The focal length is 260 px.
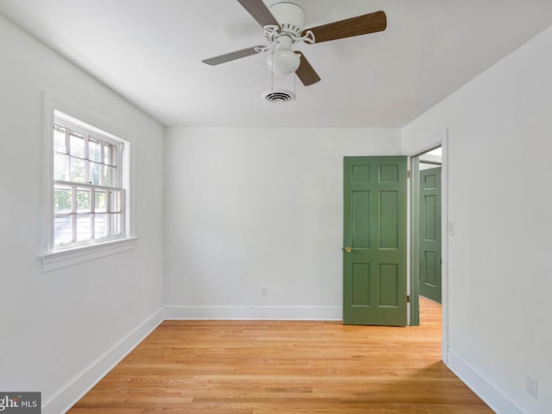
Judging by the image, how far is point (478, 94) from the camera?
1.99 meters

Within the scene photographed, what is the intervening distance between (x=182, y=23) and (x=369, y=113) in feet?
6.79

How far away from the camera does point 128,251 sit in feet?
8.85

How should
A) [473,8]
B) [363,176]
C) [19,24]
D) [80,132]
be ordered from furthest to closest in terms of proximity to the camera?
[363,176]
[80,132]
[19,24]
[473,8]

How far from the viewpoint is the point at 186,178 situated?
3452 millimetres

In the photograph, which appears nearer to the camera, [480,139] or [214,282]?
[480,139]

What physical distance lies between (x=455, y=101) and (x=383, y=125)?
103 cm

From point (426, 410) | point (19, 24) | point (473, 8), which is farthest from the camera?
point (426, 410)

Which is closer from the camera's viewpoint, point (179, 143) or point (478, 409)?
point (478, 409)

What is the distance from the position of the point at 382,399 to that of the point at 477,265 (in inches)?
49.7

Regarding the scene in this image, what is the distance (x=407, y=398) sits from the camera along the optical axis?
195cm

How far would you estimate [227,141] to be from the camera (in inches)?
135

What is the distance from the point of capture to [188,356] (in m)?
2.56

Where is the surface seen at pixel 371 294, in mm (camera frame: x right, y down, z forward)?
(1177, 1077, 3215)

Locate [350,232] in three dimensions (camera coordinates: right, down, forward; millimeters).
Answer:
(936, 314, 3258)

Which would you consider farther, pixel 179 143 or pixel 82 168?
pixel 179 143

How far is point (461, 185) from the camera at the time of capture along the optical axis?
2213mm

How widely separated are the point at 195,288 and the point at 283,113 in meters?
2.42

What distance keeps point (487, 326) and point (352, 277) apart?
58.1 inches

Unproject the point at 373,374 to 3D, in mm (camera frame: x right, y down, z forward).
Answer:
(834, 1438, 2232)

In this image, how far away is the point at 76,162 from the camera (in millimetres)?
2135

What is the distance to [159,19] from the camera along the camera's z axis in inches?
57.6

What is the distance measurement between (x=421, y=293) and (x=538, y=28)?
3816 millimetres
